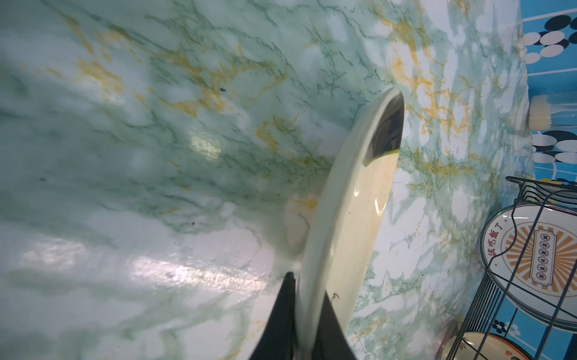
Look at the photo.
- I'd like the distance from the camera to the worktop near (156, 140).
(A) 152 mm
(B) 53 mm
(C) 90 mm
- (C)
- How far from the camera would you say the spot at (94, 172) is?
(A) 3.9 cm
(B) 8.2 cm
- (B)
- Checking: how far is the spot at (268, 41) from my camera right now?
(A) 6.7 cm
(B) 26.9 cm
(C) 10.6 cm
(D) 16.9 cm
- (C)
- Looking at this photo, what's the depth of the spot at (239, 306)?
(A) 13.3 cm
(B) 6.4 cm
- (A)
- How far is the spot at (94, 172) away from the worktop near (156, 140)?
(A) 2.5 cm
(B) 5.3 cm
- (A)
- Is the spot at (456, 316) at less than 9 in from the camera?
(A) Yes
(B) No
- (B)
